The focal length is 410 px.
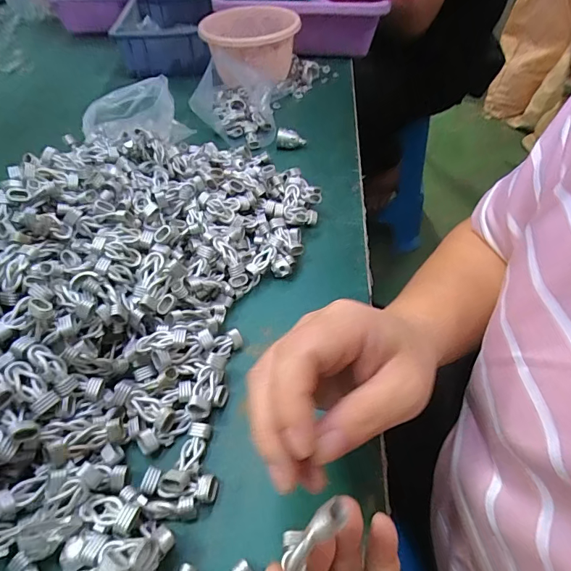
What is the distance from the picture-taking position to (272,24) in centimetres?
62.6

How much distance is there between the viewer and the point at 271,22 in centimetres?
62.5

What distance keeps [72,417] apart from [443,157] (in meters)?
1.80

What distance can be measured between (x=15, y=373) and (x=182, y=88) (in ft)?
1.90

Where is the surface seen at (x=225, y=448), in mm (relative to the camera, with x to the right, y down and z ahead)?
(-40, 108, 273)

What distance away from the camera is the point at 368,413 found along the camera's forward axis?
0.18 metres

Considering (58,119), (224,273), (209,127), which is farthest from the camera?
(58,119)

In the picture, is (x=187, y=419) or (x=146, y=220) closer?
(x=187, y=419)

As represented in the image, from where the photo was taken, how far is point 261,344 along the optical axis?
12.92 inches

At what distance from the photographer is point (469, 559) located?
11.29 inches

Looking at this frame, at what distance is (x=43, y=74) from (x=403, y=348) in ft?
2.68

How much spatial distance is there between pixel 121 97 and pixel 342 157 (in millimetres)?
278

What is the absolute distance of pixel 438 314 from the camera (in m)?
0.26

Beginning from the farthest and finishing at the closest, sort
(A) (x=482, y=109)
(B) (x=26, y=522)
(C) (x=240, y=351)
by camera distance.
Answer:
(A) (x=482, y=109) > (C) (x=240, y=351) > (B) (x=26, y=522)

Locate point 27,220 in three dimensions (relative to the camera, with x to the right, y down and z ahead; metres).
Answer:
(-0.201, -0.051, 0.324)

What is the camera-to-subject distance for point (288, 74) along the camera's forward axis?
62.4cm

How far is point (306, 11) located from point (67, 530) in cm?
67.3

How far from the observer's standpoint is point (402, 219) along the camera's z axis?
4.391 feet

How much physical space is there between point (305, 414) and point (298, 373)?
0.02 meters

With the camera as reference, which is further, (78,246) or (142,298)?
(78,246)

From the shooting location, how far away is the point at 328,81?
641mm

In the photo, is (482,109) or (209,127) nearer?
(209,127)

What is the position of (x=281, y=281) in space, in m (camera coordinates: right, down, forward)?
(-0.004, -0.004, 0.375)
